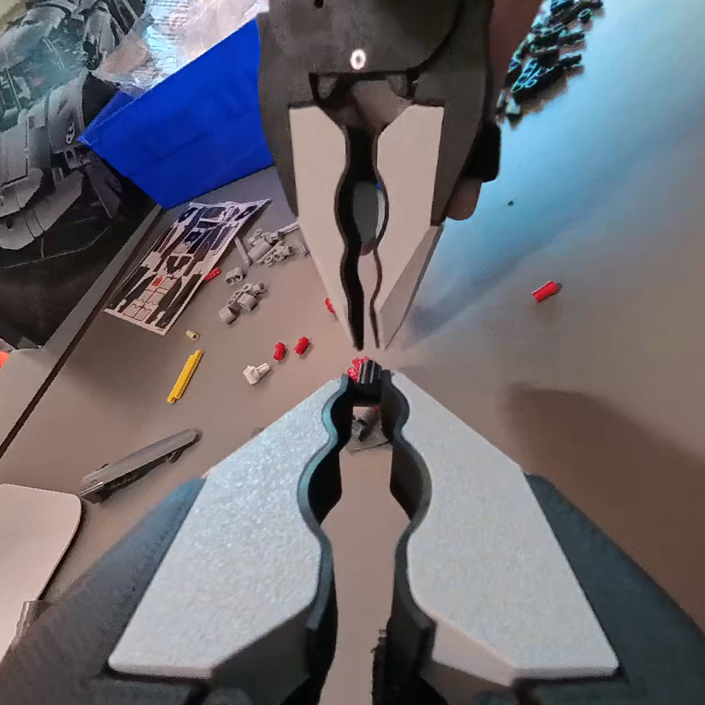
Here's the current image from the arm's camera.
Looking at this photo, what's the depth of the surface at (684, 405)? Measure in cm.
16.5 centimetres.
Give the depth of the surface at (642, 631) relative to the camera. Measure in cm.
6.1 centimetres.
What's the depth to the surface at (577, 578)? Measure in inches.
2.7 inches.
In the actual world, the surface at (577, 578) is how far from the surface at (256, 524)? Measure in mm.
50 millimetres.
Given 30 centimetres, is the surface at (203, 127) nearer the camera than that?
No.
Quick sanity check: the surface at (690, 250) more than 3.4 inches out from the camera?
Yes.
